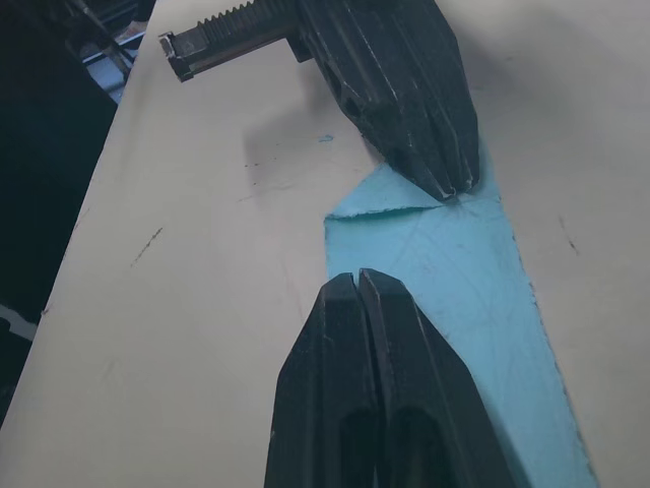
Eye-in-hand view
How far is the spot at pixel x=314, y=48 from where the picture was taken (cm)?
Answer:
Depth: 11.2 centimetres.
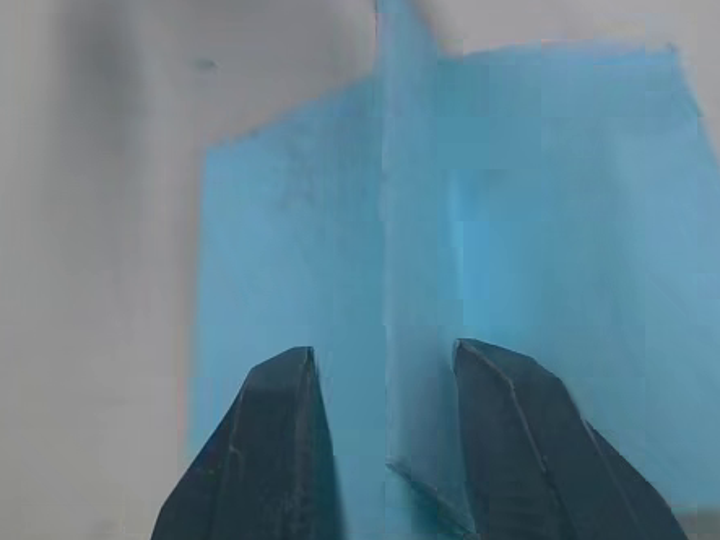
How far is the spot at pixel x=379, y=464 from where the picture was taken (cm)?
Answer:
Depth: 8.5 centimetres.
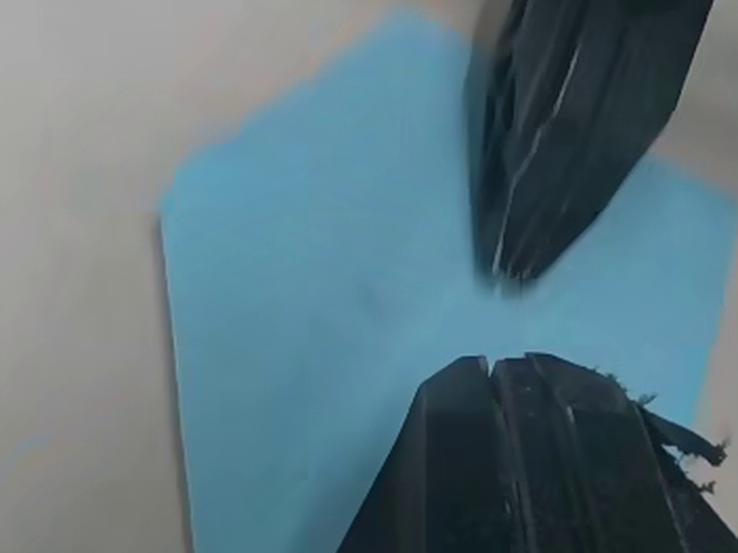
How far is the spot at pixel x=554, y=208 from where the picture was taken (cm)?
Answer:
Depth: 12.1 centimetres.
